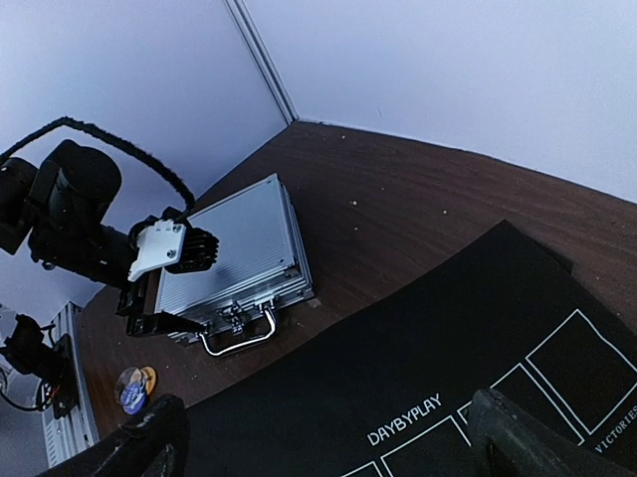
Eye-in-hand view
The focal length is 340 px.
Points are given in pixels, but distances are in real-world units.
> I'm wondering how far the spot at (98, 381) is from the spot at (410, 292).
I get 50.2 centimeters.
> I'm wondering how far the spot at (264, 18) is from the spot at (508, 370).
I get 76.4 centimeters.
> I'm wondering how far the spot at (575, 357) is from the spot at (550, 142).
I get 28.7 centimeters.
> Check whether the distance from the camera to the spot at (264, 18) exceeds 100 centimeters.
no
